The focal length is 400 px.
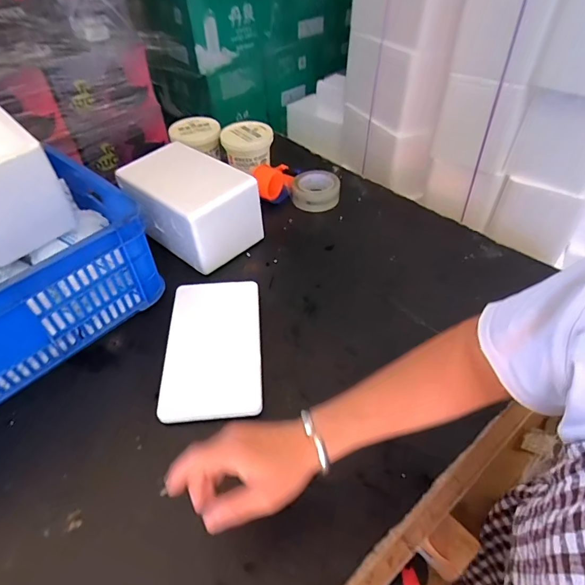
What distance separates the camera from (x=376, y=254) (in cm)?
80.9

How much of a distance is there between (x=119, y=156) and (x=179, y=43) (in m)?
0.420

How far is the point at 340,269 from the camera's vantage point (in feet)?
2.588

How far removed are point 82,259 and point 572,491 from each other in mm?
598

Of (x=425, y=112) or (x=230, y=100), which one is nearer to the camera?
(x=425, y=112)

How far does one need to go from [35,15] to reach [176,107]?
608 millimetres

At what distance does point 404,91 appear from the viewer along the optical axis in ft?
3.413

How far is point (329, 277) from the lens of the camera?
77.3 cm

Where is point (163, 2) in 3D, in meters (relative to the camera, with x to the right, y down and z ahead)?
(-0.376, -0.844, 1.153)

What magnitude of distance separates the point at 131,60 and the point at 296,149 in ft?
1.558

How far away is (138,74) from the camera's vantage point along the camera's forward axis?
3.314 feet

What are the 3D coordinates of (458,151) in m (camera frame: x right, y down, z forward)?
(0.376, -0.319, 0.904)

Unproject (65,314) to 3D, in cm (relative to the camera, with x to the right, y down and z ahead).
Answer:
(-34.3, 3.4, 59.3)

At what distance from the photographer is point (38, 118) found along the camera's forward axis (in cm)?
90.7

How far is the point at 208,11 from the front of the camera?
3.731 ft

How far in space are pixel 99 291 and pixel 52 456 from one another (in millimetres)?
243

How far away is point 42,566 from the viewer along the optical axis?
0.493m

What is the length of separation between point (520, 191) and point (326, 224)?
412 millimetres

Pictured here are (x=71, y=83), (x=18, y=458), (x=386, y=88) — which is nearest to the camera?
(x=18, y=458)

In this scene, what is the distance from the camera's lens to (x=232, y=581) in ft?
1.403

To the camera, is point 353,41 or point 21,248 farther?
point 353,41

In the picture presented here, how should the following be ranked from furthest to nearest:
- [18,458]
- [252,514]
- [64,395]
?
[64,395] → [18,458] → [252,514]
